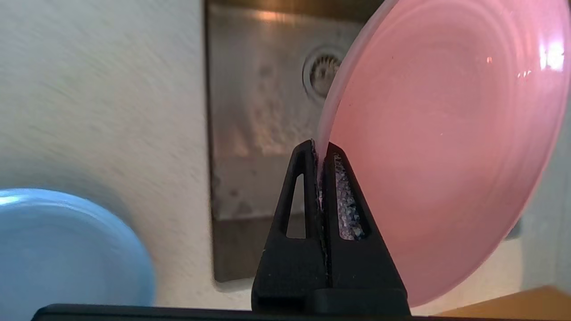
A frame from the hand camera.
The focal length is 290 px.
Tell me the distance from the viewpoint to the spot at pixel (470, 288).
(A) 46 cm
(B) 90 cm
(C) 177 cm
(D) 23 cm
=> (A)
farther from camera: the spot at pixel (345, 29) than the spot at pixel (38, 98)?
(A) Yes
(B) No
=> (A)
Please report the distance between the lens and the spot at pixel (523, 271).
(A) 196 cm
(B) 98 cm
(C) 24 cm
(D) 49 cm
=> (D)
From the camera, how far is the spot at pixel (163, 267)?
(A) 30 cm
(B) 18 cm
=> (A)
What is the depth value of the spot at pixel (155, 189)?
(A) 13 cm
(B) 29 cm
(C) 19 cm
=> (B)
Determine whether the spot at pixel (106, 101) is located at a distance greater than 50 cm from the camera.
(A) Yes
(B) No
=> (B)
